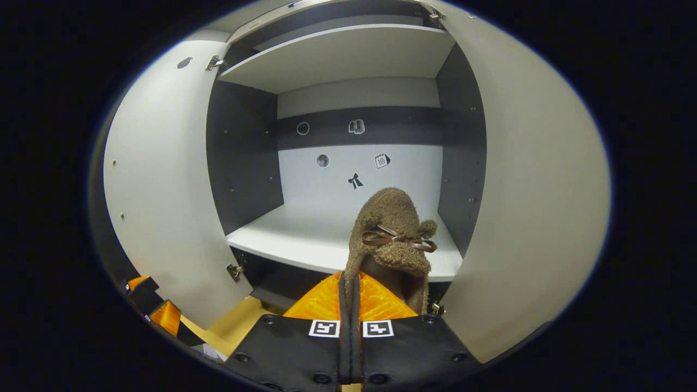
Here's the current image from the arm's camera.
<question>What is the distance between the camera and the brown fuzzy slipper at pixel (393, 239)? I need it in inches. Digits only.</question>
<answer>5</answer>
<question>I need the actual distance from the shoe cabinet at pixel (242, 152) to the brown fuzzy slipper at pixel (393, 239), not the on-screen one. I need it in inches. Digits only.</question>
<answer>18</answer>
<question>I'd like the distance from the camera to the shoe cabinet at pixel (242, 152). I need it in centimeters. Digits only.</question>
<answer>38</answer>
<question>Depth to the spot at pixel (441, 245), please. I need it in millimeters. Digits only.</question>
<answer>294</answer>
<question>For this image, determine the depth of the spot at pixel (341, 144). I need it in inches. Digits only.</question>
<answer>19</answer>
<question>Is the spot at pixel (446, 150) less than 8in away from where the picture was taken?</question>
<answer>no</answer>
